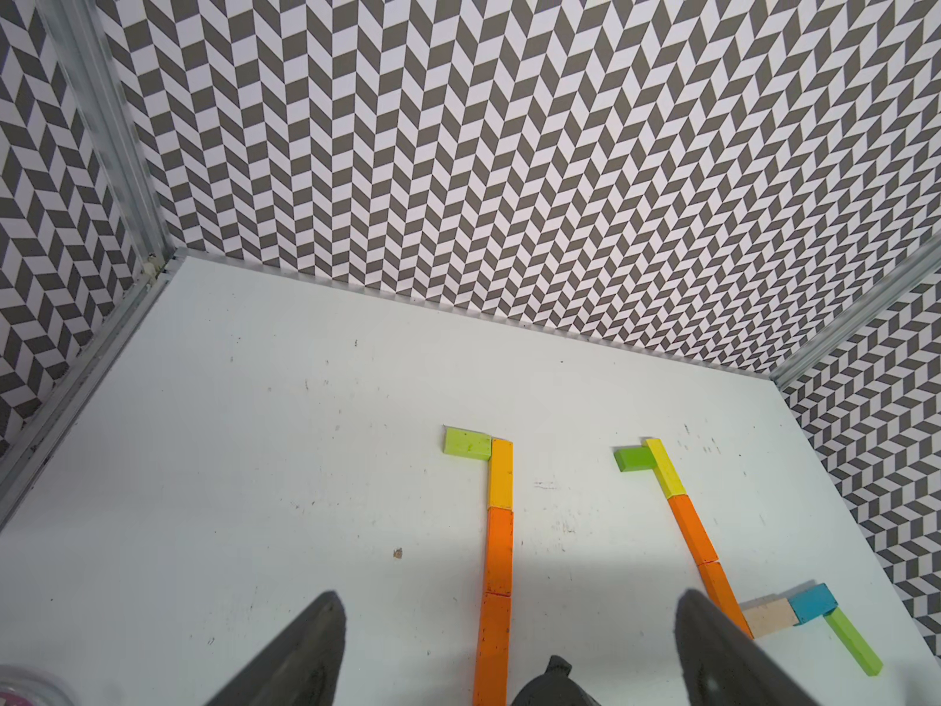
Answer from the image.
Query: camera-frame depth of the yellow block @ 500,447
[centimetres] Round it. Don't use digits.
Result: Fifty-two centimetres.
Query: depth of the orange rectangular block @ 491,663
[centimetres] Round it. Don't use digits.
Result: Thirty-eight centimetres.
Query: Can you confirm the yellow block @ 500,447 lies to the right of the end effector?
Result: Yes.
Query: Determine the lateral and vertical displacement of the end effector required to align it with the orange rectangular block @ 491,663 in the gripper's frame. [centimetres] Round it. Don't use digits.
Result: Zero centimetres to the right / thirty-one centimetres down.
